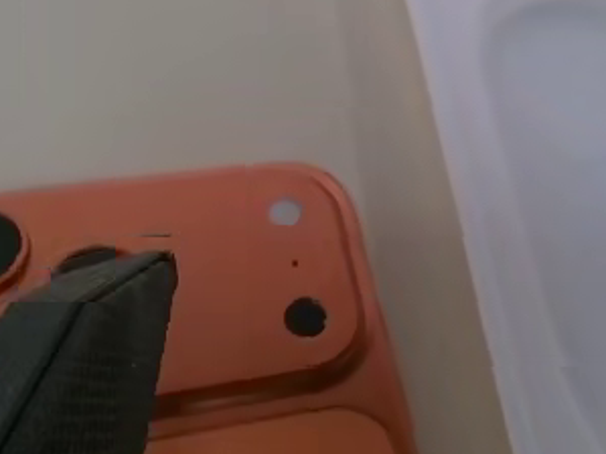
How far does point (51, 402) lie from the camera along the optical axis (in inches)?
2.71

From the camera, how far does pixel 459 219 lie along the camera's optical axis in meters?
0.162

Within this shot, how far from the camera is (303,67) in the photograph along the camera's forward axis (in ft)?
0.596

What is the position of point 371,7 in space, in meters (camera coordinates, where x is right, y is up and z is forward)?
(0.017, 0.054, 0.193)

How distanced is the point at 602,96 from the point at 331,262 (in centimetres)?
8.8

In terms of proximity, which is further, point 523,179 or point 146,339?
point 523,179

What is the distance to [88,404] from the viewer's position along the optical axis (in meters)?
0.076

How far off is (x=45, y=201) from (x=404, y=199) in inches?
2.70

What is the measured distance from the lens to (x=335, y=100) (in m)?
0.177

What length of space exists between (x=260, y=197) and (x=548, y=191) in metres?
0.064

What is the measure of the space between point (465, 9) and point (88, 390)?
15.0 cm

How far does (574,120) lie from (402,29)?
4.6 centimetres

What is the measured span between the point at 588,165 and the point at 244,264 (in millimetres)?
83

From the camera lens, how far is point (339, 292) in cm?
13.5

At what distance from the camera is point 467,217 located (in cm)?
16.2

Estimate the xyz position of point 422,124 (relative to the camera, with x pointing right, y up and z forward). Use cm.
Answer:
(2.6, 2.3, 17.5)

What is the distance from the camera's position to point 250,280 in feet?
0.442

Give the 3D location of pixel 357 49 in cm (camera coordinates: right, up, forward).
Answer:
(1.3, 4.1, 18.6)

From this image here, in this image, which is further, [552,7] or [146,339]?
[552,7]

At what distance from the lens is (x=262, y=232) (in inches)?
5.51
